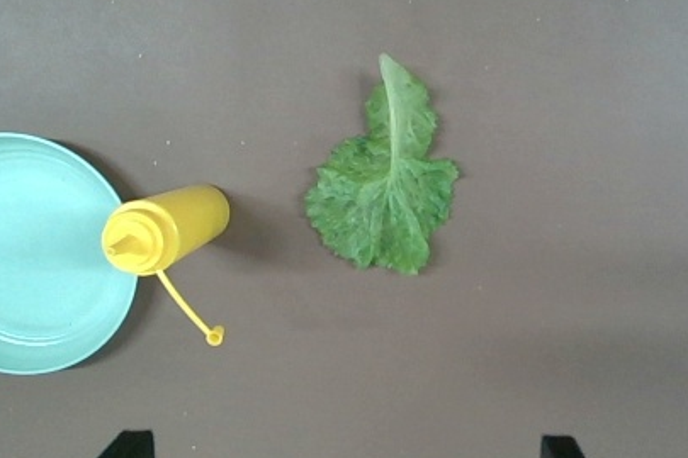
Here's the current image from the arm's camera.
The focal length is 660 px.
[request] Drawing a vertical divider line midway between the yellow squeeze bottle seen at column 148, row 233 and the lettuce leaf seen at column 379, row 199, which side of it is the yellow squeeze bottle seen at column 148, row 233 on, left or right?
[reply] left
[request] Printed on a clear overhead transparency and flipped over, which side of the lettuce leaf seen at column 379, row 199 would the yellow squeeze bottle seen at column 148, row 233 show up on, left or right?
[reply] right
